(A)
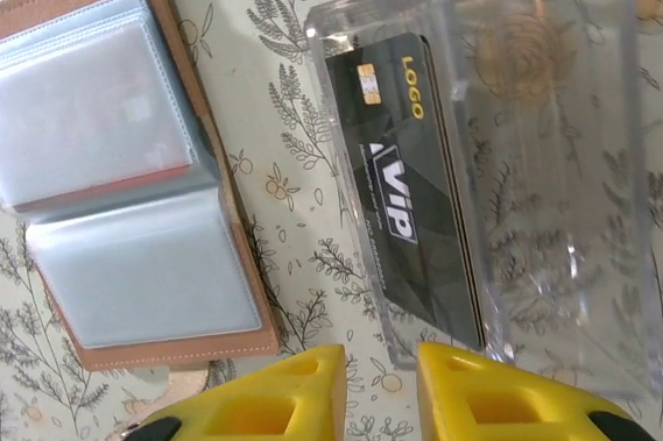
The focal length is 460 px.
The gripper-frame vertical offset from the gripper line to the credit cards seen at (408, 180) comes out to two centimetres up.
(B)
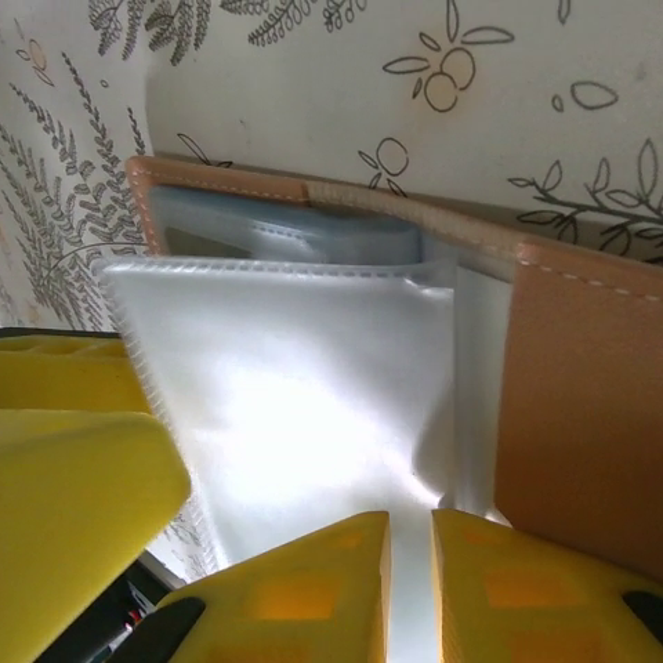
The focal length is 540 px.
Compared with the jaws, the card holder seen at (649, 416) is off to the right.
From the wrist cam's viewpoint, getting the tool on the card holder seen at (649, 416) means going up.
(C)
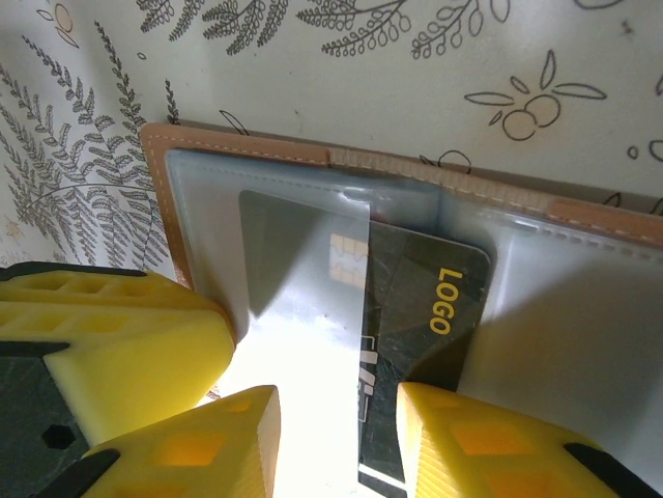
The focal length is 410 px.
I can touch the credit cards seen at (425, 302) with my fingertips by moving two centimetres right, three centimetres up and zero centimetres forward.
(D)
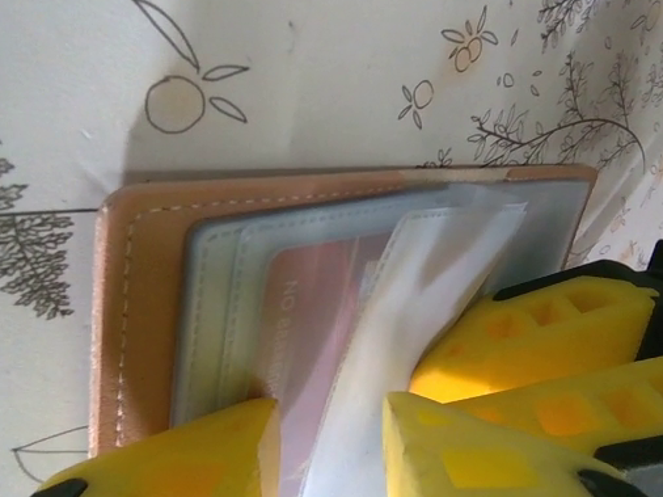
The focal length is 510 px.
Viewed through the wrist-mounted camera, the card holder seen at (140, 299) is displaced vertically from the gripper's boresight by three centimetres up.
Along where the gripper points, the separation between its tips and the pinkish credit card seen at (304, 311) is one centimetre.
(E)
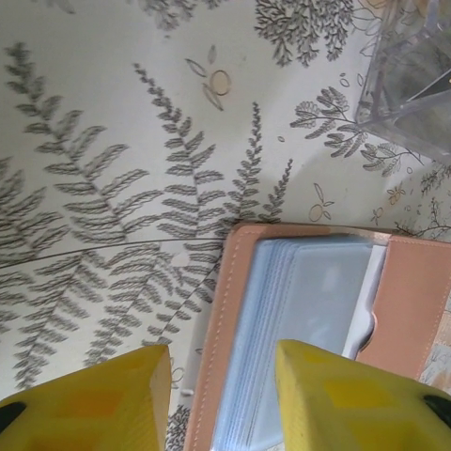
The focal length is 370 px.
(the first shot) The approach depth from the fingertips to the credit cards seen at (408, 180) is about five centimetres.
